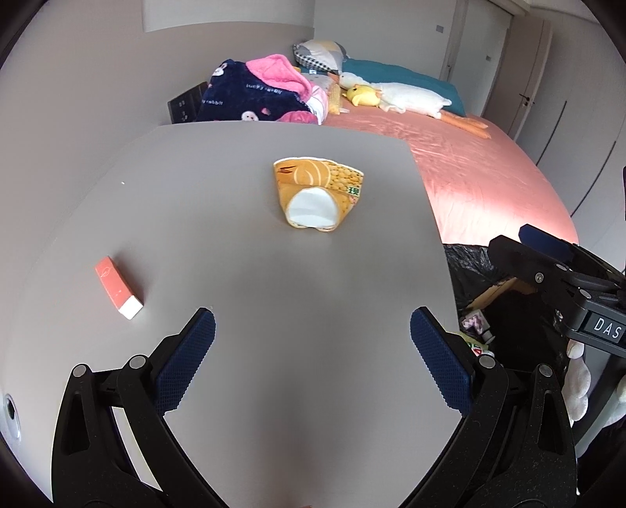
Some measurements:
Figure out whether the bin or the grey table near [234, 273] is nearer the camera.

grey table

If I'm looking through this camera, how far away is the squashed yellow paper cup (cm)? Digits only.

18.9

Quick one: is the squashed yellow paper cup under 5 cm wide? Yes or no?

No.

